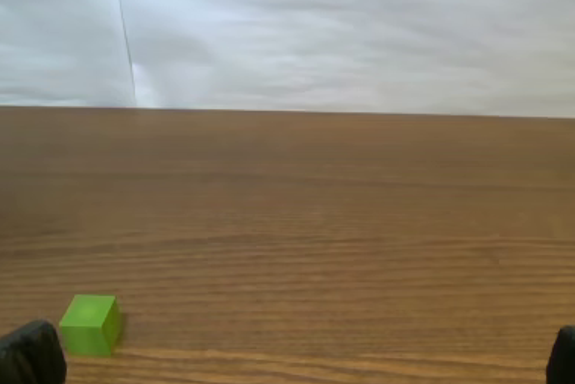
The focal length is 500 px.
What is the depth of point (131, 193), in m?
0.474
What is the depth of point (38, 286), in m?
0.365
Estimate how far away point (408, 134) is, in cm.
59.6
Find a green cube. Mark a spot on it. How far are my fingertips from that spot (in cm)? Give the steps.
Where the fingertips would meet: pixel (304, 352), depth ≈ 9.9 cm
Green cube: pixel (91, 324), depth ≈ 30.3 cm
Ahead = object depth − fingertip depth = 30.3 − 9.9 = 20.4 cm
Right of the fingertips ≈ -12.9 cm
Down from the fingertips ≈ 4.6 cm
Total distance = √(ahead² + right² + down²) = √(20.4² + (-12.9)² + 4.6²) = 24.6 cm
